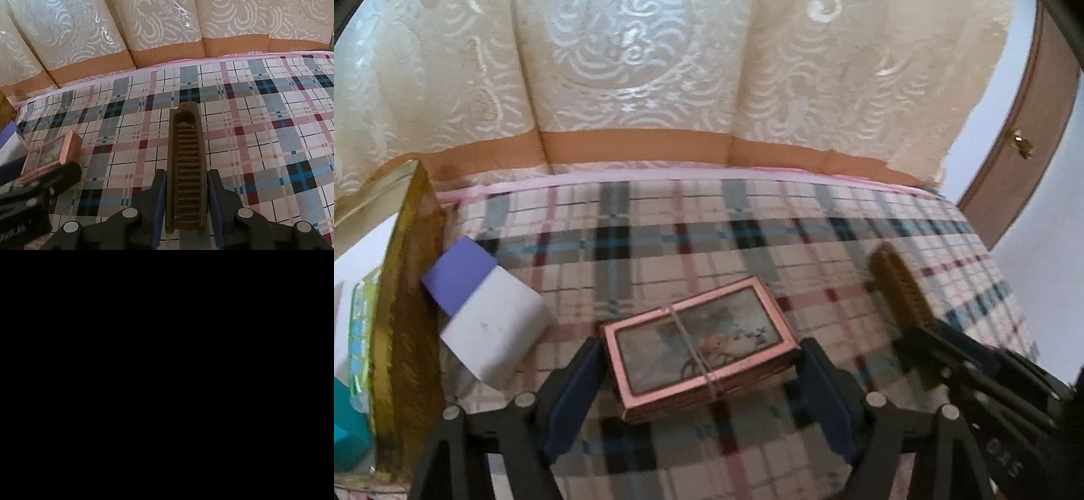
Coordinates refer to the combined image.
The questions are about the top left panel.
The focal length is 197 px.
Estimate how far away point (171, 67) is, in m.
0.241
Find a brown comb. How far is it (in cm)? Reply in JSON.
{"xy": [185, 170], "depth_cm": 12.1}
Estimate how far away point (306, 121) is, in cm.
16.2
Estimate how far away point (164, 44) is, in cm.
24.1
